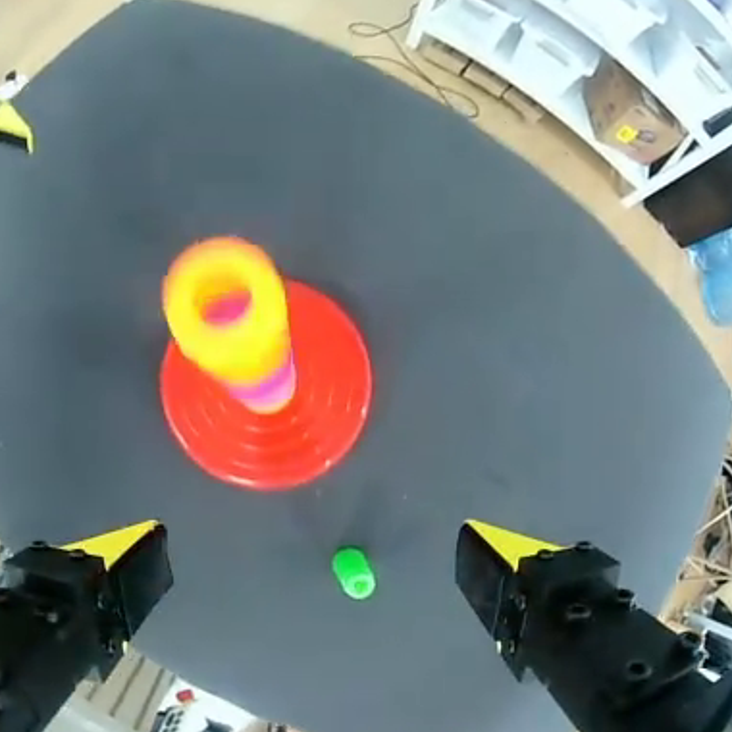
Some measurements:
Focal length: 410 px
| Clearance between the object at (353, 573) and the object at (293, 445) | 2.7 inches |
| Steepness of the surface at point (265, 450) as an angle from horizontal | 2° |
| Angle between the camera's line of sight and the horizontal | 77° |
